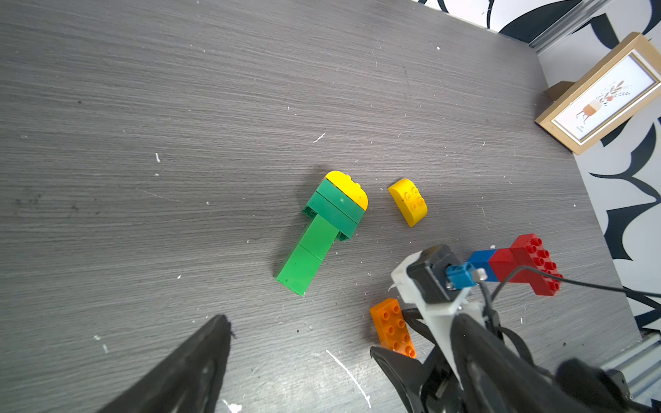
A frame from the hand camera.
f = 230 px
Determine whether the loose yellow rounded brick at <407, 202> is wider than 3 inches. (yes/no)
no

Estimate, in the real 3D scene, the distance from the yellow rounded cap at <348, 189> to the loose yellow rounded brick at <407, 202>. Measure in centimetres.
about 9.6 centimetres

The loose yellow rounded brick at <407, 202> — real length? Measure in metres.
about 0.060 metres

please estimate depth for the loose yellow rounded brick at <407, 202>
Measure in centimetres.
about 32.4 centimetres

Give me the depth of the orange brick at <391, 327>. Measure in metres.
about 0.265 metres

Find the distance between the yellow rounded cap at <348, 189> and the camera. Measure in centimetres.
about 28.2 centimetres

